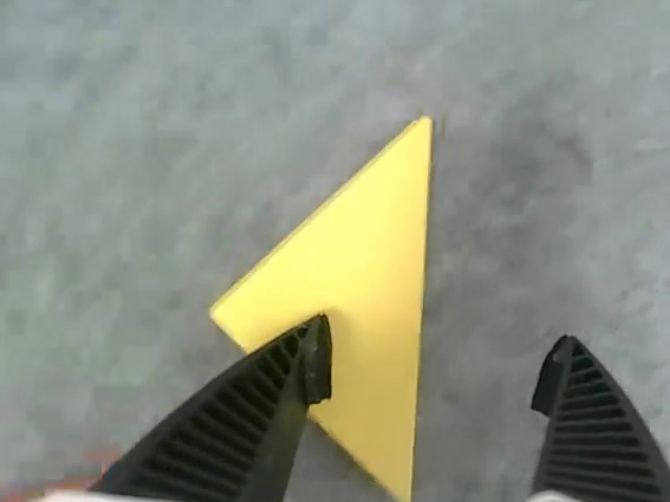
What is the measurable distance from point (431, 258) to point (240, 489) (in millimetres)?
71

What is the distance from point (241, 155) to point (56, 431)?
6.7 cm

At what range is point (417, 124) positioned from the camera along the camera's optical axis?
0.399 ft

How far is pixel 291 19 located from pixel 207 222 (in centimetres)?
4.7

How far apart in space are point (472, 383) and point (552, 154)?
0.062 meters

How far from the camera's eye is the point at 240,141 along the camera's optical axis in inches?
4.48

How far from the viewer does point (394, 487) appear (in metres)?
0.131

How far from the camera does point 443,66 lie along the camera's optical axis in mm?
126

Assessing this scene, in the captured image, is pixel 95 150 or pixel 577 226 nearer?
pixel 95 150

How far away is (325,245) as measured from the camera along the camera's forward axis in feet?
0.393

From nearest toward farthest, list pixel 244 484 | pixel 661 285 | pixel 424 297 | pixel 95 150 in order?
1. pixel 244 484
2. pixel 95 150
3. pixel 424 297
4. pixel 661 285

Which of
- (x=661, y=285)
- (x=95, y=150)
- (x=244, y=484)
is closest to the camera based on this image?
(x=244, y=484)

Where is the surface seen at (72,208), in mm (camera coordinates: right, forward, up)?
(-51, 106, 8)

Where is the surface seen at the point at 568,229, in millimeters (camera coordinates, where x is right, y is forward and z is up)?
(62, 141, 6)

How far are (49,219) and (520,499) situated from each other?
134mm

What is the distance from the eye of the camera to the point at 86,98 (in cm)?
10.4

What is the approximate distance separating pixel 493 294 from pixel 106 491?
9.6cm

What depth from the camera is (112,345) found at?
0.362 feet

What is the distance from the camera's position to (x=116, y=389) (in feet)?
0.365

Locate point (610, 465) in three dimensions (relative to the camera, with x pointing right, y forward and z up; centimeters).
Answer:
(4.3, 8.4, -3.3)

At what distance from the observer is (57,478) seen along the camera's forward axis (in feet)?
0.360

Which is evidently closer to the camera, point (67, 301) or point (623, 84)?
point (67, 301)

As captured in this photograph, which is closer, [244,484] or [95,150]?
[244,484]
